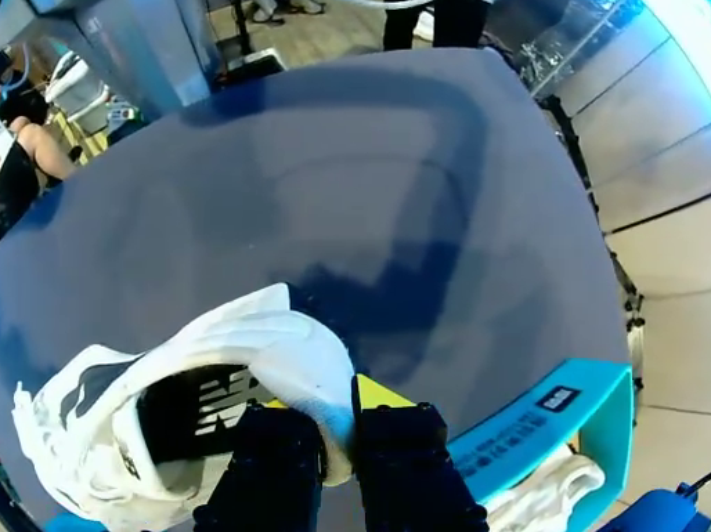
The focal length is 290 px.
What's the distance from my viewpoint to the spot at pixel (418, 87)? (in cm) 44.1 centimeters
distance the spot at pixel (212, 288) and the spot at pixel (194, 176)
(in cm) 16.8 centimeters
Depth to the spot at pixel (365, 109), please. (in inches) 16.4 inches
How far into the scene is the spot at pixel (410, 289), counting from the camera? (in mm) 378 millimeters
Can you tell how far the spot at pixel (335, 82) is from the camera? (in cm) 42.0 centimeters
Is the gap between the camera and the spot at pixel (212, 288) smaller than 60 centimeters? yep
